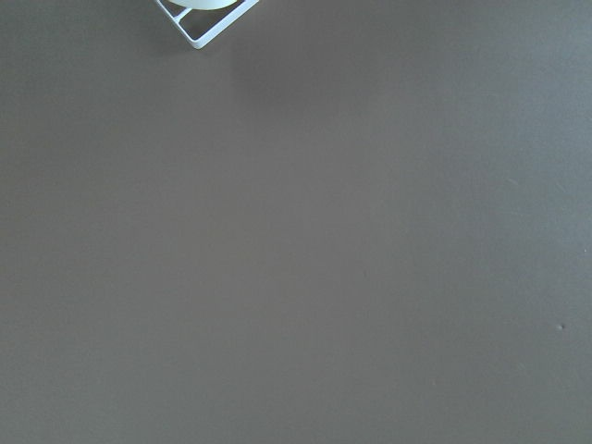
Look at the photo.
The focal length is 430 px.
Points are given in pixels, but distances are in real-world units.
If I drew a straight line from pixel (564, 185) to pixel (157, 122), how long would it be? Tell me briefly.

Best guess: 14 in.

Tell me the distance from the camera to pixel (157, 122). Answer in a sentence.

It's about 14 in away.

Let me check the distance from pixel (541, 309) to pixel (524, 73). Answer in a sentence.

My estimate is 8 in.

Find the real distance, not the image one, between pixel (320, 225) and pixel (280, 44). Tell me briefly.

About 6 in apart.

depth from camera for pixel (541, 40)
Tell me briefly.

Approximately 15 in.

